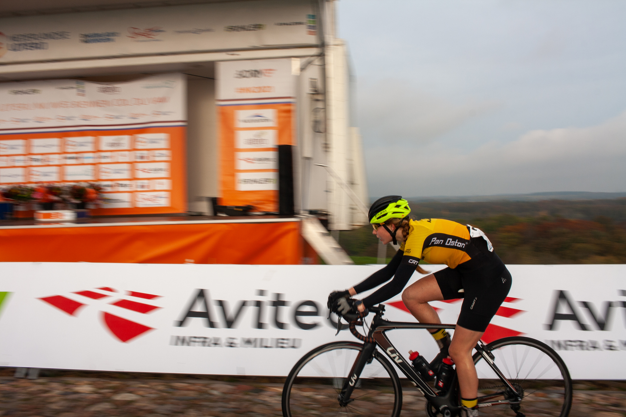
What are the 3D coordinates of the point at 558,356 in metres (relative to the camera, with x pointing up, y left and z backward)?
(-0.96, -1.58, -2.75)

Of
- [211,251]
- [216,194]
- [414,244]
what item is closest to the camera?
[414,244]

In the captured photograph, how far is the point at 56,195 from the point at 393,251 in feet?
17.6

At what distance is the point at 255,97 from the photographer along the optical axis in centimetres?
674

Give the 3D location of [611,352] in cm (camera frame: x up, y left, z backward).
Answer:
(-120, -248, -355)

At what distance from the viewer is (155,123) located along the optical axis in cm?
745

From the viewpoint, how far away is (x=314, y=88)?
672 centimetres

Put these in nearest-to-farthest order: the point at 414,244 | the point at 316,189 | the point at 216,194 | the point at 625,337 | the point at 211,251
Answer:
1. the point at 414,244
2. the point at 625,337
3. the point at 211,251
4. the point at 316,189
5. the point at 216,194

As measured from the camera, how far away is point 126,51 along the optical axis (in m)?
6.95

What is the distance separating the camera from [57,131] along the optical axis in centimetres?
759

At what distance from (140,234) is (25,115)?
3990 mm

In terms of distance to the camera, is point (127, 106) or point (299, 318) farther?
point (127, 106)

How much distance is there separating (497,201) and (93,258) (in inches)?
251

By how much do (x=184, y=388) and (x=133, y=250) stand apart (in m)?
2.67

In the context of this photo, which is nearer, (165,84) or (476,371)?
(476,371)

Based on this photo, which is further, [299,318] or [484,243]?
[299,318]

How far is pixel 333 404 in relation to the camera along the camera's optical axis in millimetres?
2770

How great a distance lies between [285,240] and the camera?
5.54 meters

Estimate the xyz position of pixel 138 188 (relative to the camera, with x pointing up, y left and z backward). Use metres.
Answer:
(0.36, 3.03, -7.42)

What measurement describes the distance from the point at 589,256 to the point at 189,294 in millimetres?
5918

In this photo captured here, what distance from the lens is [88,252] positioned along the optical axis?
5.77 m

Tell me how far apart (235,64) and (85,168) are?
129 inches

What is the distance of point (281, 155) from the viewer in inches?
241
